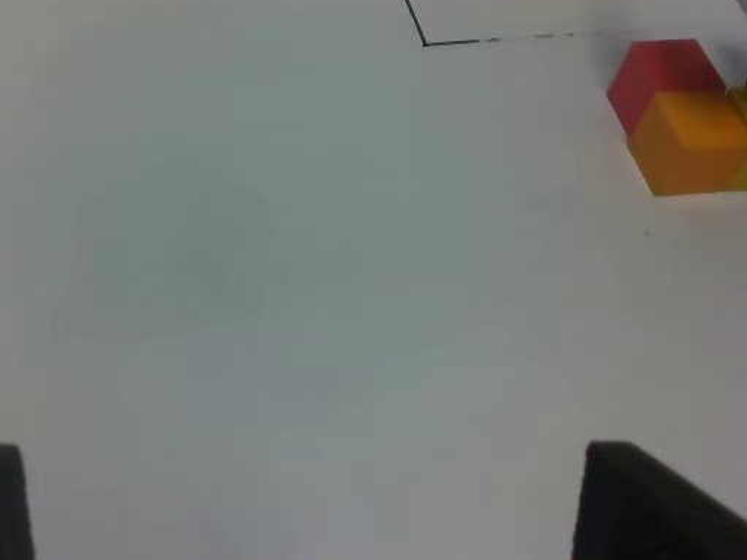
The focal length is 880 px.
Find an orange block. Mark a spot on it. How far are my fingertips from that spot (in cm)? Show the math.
Where the fingertips would meet: at (313, 471), depth ≈ 12.4 cm
Orange block: at (687, 144), depth ≈ 45.4 cm
Forward = object depth − fingertip depth = 45.4 − 12.4 = 33.0 cm
Right of the fingertips ≈ 19.9 cm
Down from the fingertips ≈ -8.7 cm
Straight-line distance = √(forward² + right² + down²) = √(33.0² + 19.9² + (-8.7)²) = 39.5 cm
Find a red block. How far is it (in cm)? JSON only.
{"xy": [658, 66], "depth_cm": 48.4}
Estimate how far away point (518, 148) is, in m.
0.495
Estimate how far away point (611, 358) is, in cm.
41.6
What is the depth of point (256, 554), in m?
0.351
